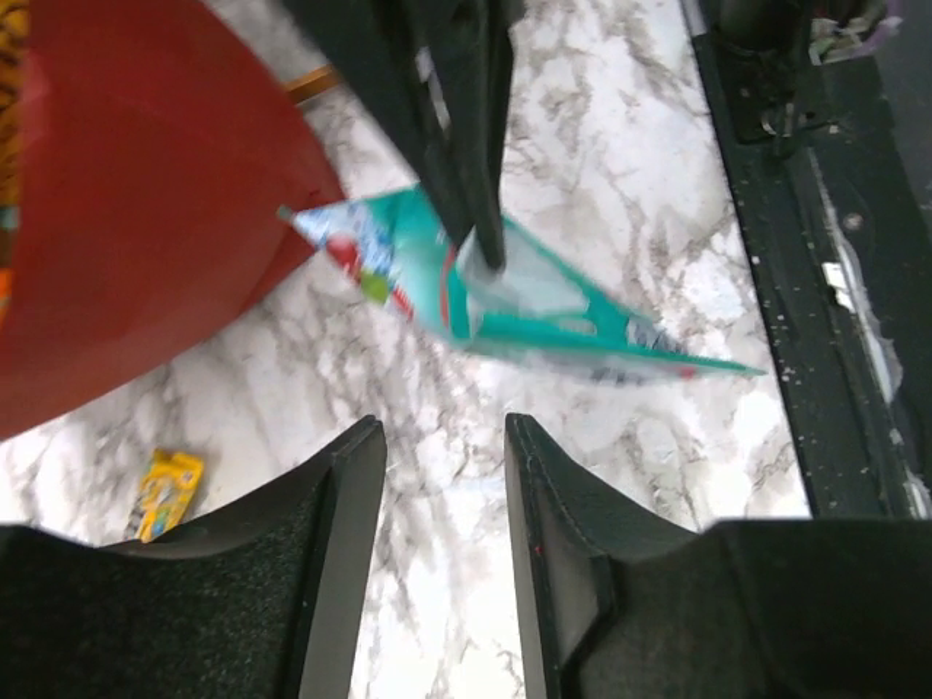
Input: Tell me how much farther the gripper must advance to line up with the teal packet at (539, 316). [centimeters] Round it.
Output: 4cm more.
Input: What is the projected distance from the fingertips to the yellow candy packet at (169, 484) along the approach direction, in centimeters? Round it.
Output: The yellow candy packet at (169, 484): 13cm.
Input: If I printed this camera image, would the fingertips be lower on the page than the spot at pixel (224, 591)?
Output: No.
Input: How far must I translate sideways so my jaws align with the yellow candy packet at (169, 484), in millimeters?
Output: 229mm left, more or less.
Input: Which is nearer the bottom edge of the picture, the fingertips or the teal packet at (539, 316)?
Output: The fingertips are nearer the bottom of the picture than the teal packet at (539, 316).
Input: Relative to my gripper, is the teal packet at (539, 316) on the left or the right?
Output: Right, no doubt.
